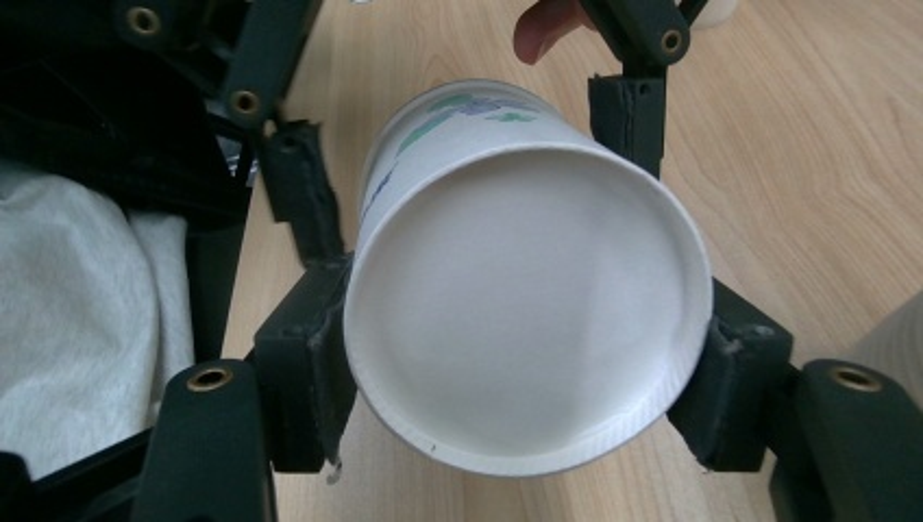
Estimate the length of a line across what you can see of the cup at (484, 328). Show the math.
Actual size ≈ 5.2 cm
Edge pixels: (405, 441), (609, 151)
Size in pixels = √((609 - 405)² + (441 - 151)²) = 355 px
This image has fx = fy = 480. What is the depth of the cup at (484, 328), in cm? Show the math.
Distance from the camera = focal length · actual size / size in pixels = 480 · 5.2 / 355 = 7.0 cm
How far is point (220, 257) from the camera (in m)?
0.324
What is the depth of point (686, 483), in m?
0.165
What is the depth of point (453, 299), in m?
0.069
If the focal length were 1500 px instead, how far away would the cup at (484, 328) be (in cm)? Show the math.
Distance from the camera = focal length · actual size / size in pixels = 1500 · 5.2 / 355 = 22.0 cm
